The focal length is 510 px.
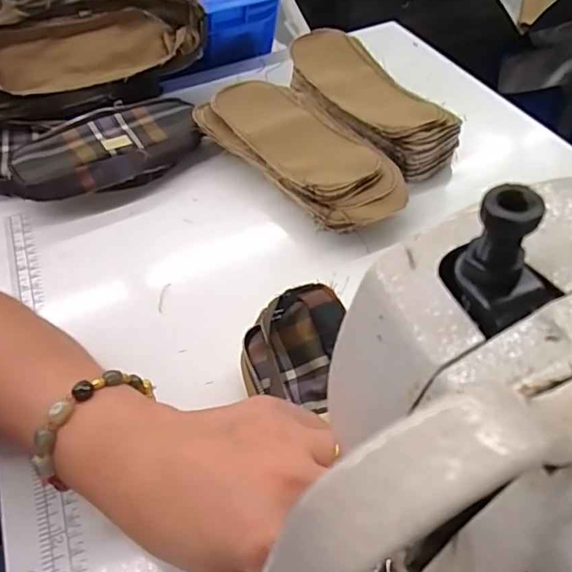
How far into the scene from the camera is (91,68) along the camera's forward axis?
0.501 m

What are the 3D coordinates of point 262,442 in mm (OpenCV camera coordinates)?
(-10, 69, 219)

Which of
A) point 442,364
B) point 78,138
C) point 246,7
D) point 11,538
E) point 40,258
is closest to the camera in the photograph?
point 442,364

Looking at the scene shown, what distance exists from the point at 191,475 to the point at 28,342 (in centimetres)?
13.9

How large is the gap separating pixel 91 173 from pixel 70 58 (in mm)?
136

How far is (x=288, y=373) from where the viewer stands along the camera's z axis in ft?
1.048

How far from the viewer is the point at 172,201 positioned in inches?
18.37

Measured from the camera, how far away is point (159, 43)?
0.521 metres

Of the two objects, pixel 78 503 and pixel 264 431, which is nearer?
pixel 264 431

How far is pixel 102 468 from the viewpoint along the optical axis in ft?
0.750

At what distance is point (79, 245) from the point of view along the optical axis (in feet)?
1.433

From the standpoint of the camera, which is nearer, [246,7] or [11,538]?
[11,538]

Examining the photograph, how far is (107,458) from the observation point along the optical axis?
0.230m

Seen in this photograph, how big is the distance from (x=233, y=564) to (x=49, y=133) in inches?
16.65

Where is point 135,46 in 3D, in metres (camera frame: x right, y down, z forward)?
(-0.148, -0.234, 0.514)

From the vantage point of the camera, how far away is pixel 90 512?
289mm

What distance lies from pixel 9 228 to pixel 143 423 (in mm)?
304

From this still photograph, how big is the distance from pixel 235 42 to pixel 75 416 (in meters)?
0.529

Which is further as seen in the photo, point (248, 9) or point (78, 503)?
point (248, 9)

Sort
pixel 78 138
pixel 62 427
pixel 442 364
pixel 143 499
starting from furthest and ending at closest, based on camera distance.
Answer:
1. pixel 78 138
2. pixel 62 427
3. pixel 143 499
4. pixel 442 364

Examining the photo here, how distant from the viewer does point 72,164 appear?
45.4cm

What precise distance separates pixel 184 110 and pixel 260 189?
0.387ft

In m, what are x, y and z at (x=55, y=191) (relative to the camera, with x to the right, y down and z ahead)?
(-0.198, -0.080, 0.443)
